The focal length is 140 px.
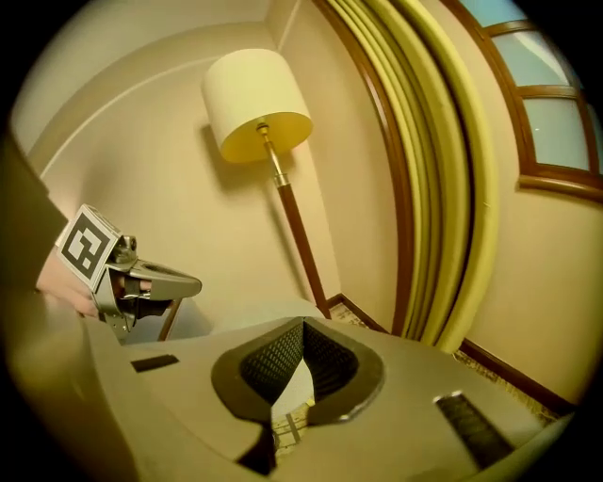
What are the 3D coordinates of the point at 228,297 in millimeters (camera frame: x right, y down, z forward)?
(-506, 371, 878)

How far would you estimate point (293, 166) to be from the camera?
85.0 cm

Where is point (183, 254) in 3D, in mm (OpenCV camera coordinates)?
(-727, 65, 719)

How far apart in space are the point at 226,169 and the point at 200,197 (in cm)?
22.0

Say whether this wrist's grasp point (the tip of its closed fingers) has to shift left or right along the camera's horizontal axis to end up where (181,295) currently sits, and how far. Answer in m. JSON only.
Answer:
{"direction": "left", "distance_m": 0.159}

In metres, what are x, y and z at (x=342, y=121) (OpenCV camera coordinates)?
(0.184, -0.557, 0.515)

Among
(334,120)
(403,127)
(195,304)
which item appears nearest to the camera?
(403,127)

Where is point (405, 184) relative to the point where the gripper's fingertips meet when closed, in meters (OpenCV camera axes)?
(0.360, -0.258, 0.294)

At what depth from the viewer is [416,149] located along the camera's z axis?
0.335 metres

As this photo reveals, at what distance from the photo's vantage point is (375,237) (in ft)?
2.082

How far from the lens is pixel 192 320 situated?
1.859 feet

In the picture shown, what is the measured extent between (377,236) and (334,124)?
1.936 ft

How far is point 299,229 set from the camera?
25.24 inches

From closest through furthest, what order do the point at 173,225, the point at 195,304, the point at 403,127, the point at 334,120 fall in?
the point at 403,127, the point at 334,120, the point at 173,225, the point at 195,304

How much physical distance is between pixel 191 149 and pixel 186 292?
0.900 metres

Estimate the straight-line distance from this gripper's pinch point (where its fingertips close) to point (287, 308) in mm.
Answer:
484

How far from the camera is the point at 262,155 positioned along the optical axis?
68.1 cm

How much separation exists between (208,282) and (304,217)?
77.3cm

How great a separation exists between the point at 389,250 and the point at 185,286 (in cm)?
69.2

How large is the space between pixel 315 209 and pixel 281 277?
0.535m

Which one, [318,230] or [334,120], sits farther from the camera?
[318,230]

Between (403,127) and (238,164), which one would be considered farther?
(238,164)

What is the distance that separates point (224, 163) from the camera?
0.702 metres

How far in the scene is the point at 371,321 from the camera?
2.821ft

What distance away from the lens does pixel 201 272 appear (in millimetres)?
780

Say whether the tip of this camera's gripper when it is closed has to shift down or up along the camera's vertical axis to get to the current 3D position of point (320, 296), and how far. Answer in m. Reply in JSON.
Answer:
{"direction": "down", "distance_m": 0.240}

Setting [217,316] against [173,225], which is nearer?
[173,225]
